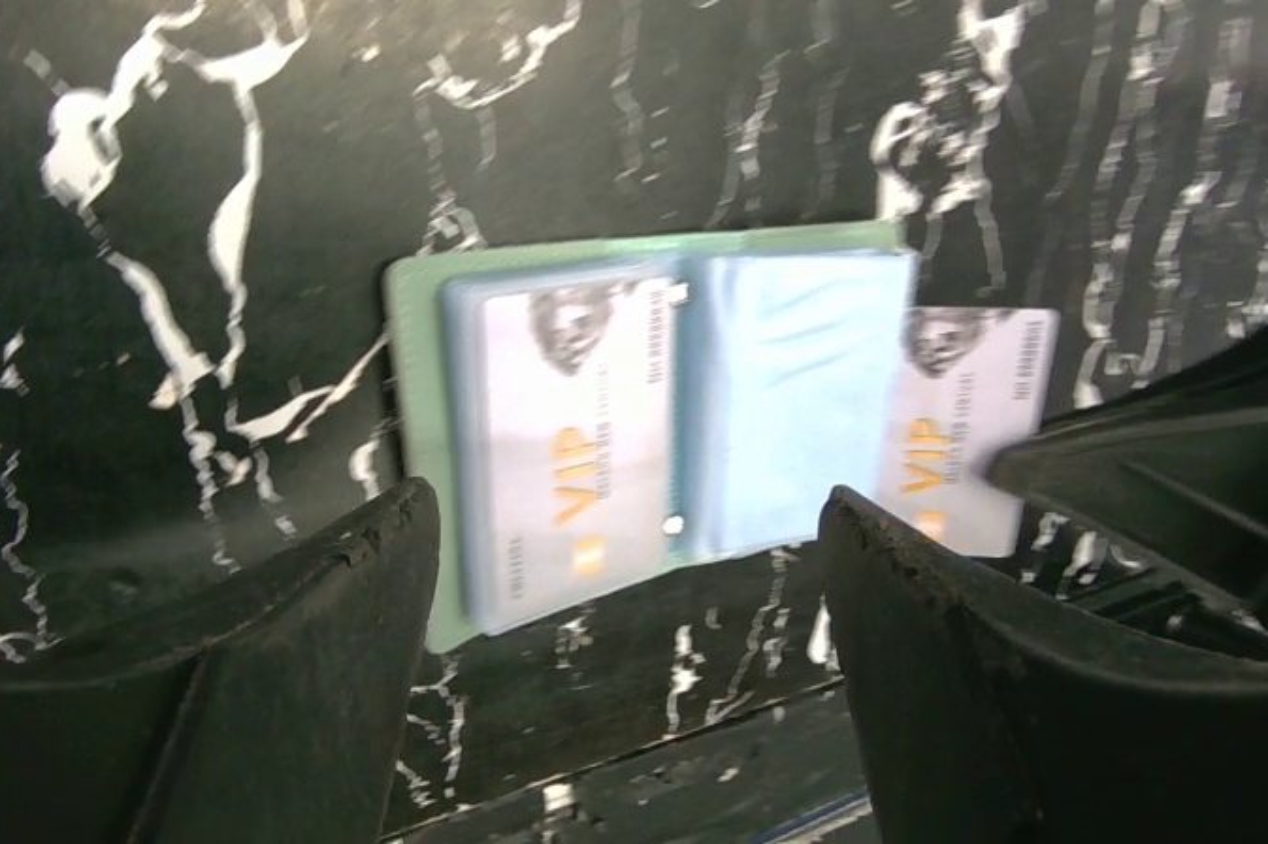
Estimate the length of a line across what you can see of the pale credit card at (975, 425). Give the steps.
Real size ~ 4.0 cm
Endpoints: (891, 409), (1024, 435)
Apparent size = sqrt((1024 - 891)**2 + (435 - 409)**2) = 136 px
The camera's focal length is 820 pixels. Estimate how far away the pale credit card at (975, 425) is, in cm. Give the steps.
Distance from the camera = focal length * real size / apparent size = 820 * 4.0 / 136 = 24.1 cm
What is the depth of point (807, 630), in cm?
30.4
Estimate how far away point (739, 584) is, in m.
0.28
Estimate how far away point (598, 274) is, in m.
0.20
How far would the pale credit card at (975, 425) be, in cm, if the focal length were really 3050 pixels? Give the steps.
Distance from the camera = focal length * real size / apparent size = 3050 * 4.0 / 136 = 89.7 cm
